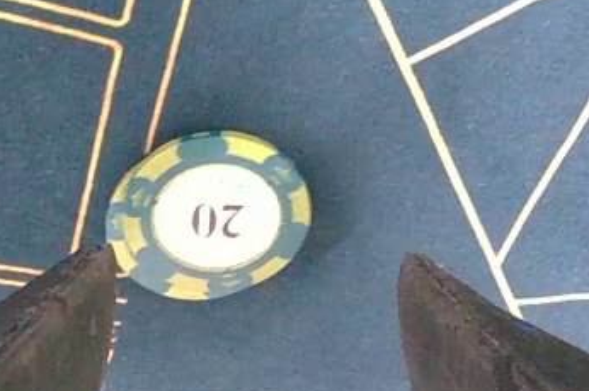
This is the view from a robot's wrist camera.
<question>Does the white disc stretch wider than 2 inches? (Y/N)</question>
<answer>N.</answer>
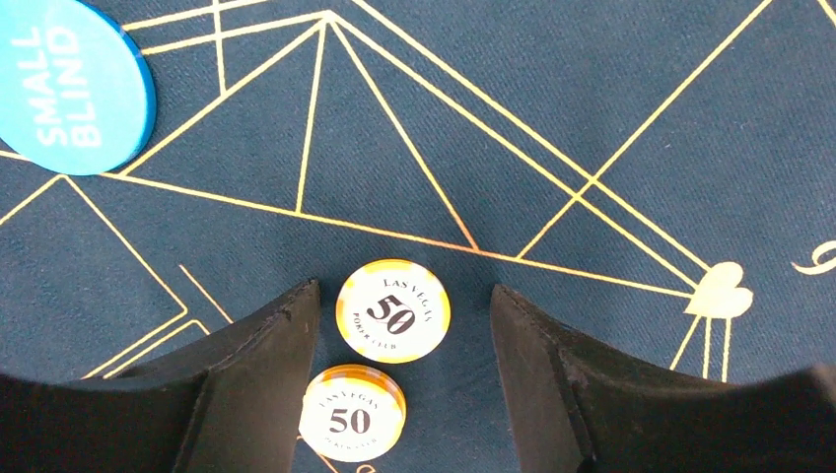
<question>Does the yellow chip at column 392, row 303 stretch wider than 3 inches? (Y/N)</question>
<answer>N.</answer>
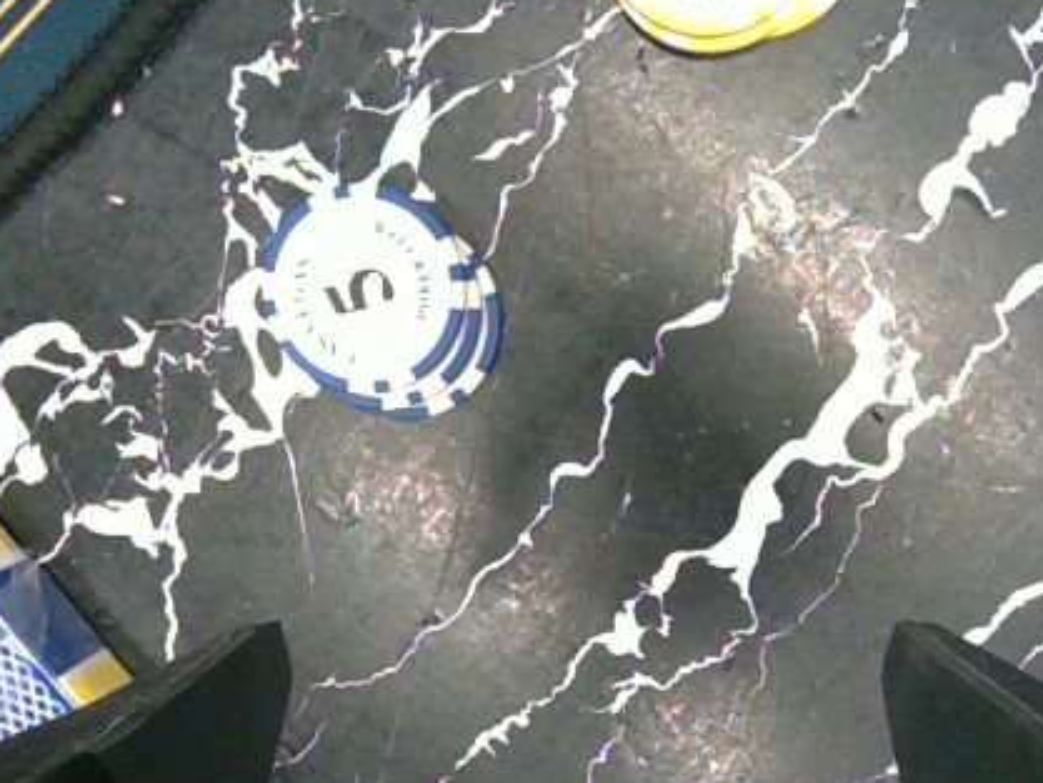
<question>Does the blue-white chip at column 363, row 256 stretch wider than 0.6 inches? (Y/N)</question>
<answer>Y.</answer>
